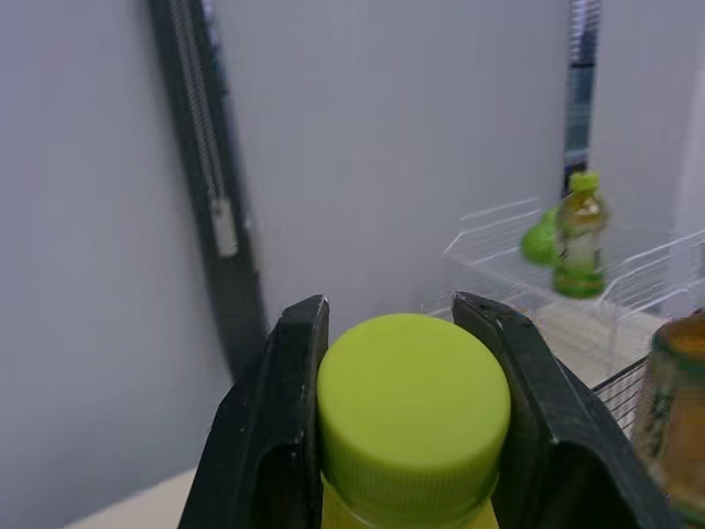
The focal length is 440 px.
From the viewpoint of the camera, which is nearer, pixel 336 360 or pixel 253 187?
pixel 336 360

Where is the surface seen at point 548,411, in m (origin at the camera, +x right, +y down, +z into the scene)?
(0.027, 0.020, 0.060)

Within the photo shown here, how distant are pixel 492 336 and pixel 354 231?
70.4cm

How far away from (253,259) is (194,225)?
0.10m

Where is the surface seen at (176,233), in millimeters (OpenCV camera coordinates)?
(-253, -45, 607)

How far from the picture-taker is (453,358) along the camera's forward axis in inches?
2.85

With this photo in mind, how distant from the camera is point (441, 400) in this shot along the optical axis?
0.07 meters

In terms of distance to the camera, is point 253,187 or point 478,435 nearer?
point 478,435

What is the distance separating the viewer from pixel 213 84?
56.6 centimetres

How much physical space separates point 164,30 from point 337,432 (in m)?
0.61

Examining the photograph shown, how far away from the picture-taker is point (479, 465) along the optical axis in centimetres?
6.2

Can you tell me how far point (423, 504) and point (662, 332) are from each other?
0.27m

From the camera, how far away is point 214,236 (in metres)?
0.61

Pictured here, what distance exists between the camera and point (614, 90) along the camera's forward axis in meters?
0.91

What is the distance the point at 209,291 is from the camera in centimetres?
64.7

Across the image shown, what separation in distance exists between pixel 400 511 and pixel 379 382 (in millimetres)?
19

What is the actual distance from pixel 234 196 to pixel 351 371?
57.9 centimetres

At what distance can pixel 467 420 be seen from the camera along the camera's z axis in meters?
0.06

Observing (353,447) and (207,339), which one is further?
(207,339)

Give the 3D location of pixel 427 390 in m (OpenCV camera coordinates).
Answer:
(0.011, 0.020, 0.068)

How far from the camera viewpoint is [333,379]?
7.0 cm
